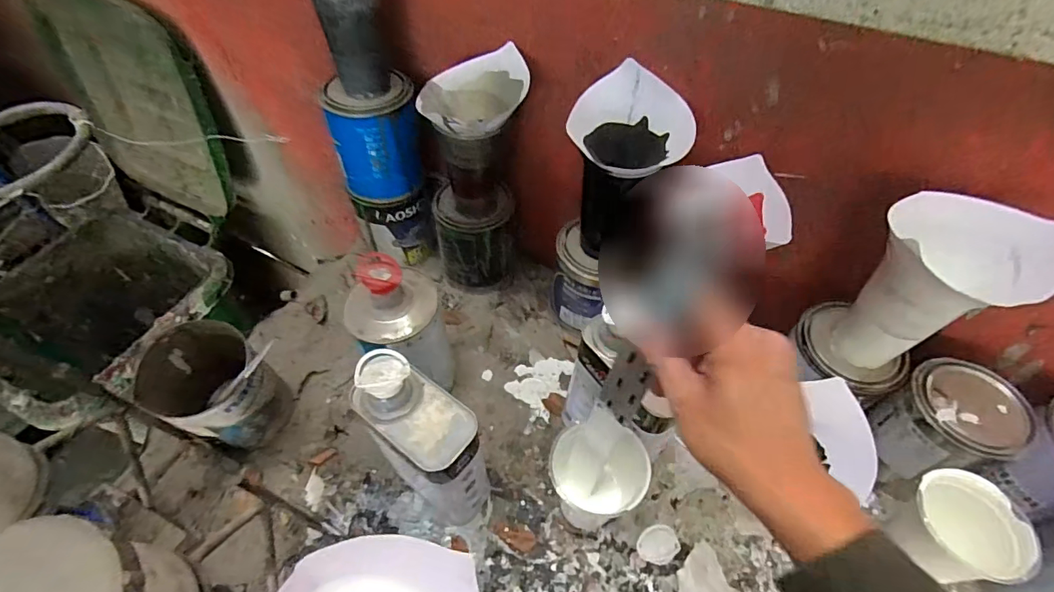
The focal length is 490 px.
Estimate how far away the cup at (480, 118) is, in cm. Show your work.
Opposite edges: (477, 56), (477, 217)
Real size ≈ 18.3 cm
Size in pixels = 217 − 56 = 161 px
Distance from the camera = focal length × real size / size in pixels = 490 × 18.3 / 161 = 55.7 cm
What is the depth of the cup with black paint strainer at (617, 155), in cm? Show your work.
Opposite edges: (693, 112), (580, 238)
Real size ≈ 18.2 cm
Size in pixels = √((693 − 580)² + (238 − 112)²) = 169 px
Distance from the camera = focal length × real size / size in pixels = 490 × 18.2 / 169 = 52.8 cm
